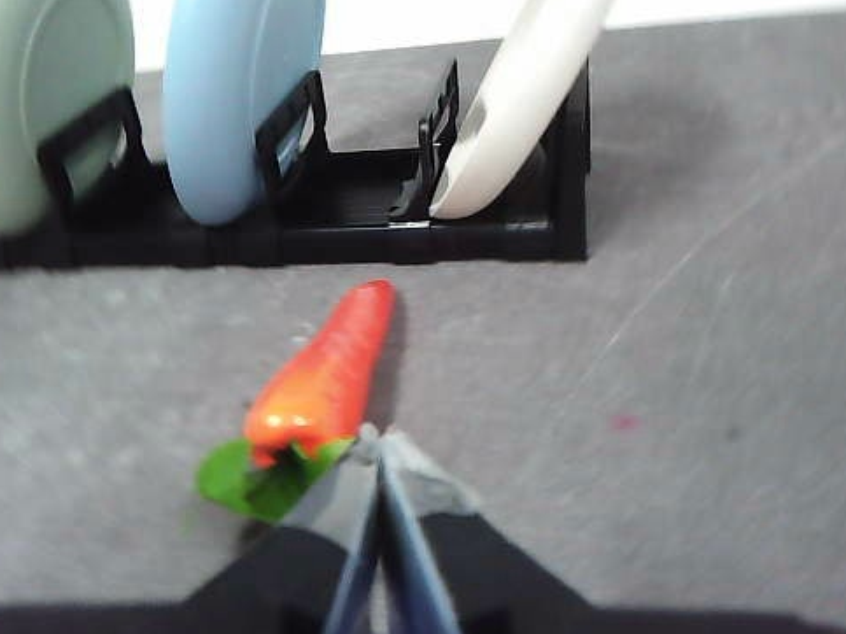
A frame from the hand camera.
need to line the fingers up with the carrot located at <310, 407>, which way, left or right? left
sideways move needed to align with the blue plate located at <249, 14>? 6.0 centimeters to the left
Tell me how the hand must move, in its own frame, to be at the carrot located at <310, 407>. 2.6 centimeters to the left, 6.8 centimeters down, 13.9 centimeters forward
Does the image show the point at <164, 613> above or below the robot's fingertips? below
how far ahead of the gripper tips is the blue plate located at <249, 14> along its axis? 27.3 centimeters
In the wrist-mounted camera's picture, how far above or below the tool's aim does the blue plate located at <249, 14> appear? 6.3 centimeters up
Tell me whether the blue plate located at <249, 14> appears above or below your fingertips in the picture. above
